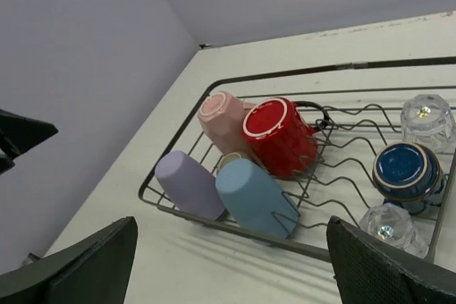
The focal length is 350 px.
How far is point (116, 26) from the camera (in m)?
0.877
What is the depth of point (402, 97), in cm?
51.7
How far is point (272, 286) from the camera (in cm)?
44.9
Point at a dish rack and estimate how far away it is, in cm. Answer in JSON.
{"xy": [334, 186], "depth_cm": 48.6}
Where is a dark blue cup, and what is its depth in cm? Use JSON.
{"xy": [409, 179], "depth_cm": 32.7}
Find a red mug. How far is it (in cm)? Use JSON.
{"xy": [278, 137], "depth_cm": 46.2}
